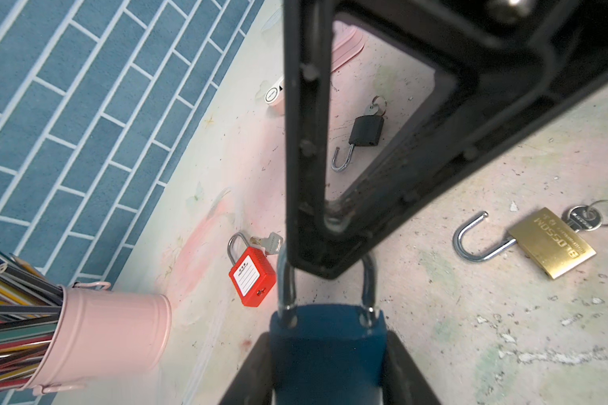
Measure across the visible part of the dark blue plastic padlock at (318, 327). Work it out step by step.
Actual size: about 3.7 cm
Endpoints: (269, 327), (386, 327)
Apparent size = 386 - 269 = 117 px
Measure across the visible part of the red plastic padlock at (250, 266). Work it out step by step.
Actual size: about 4.6 cm
Endpoints: (230, 277), (267, 259)
Apparent size = sqrt((267 - 230)^2 + (277 - 259)^2) = 41 px
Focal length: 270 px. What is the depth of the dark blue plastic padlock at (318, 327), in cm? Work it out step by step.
Distance from the camera = focal length * actual size / apparent size = 270 * 3.7 / 117 = 8.5 cm
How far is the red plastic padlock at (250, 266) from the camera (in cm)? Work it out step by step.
Distance from the camera = focal length * actual size / apparent size = 270 * 4.6 / 41 = 30.3 cm
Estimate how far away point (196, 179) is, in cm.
45.4
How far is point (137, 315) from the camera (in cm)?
32.7
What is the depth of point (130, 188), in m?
0.495
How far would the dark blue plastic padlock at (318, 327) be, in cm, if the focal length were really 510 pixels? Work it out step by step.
Distance from the camera = focal length * actual size / apparent size = 510 * 3.7 / 117 = 16.1 cm
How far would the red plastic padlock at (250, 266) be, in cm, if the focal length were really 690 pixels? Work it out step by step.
Distance from the camera = focal length * actual size / apparent size = 690 * 4.6 / 41 = 77.4 cm
